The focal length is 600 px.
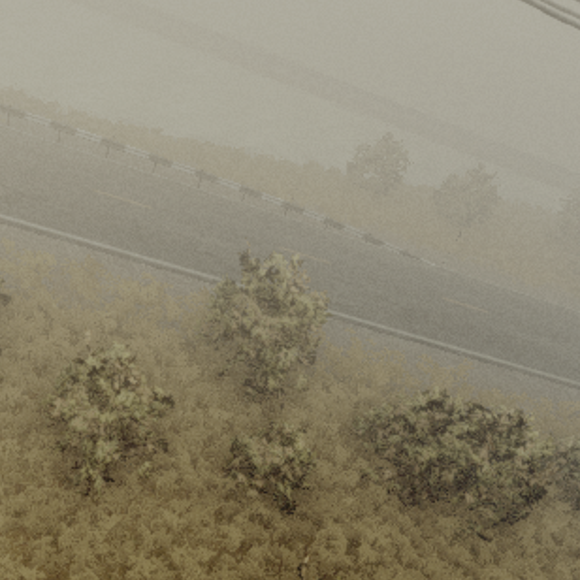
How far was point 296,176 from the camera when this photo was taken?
32.9 metres

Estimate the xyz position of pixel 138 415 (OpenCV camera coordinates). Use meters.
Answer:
(-3.03, 2.51, 11.61)

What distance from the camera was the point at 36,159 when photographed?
23.6 meters

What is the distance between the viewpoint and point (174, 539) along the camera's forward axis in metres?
11.8

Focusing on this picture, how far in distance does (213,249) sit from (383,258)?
28.4 ft

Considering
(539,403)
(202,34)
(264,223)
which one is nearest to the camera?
(539,403)

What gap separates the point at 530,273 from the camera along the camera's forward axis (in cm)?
3287

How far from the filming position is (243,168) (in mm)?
31038

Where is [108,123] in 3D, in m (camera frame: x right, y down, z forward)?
(-8.27, -7.29, 28.35)

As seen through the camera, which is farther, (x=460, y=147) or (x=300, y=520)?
(x=460, y=147)

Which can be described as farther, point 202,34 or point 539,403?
point 202,34

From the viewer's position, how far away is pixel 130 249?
812 inches

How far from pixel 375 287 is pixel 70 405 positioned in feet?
51.6

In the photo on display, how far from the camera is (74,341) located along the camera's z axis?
16.1 m

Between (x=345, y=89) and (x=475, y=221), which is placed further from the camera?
(x=345, y=89)

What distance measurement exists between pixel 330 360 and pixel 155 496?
8401 mm

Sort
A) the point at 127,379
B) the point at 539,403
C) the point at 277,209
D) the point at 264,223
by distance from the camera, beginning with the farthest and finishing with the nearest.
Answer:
the point at 277,209 → the point at 264,223 → the point at 539,403 → the point at 127,379

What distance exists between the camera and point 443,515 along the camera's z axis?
50.2ft
